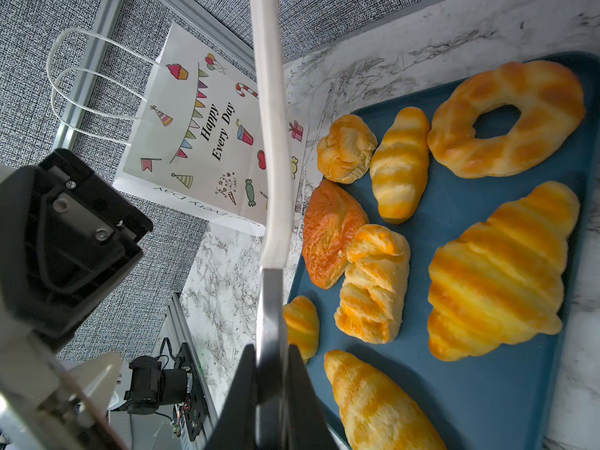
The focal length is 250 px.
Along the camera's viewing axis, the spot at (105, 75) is 55.8 centimeters out.
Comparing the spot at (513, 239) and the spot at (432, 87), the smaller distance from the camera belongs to the spot at (513, 239).
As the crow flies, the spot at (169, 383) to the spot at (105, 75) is 68.7 centimeters.
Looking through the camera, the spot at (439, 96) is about 30.9 centimeters away.
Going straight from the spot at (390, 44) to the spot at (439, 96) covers 14.9 centimeters.
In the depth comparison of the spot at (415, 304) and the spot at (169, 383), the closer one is the spot at (415, 304).
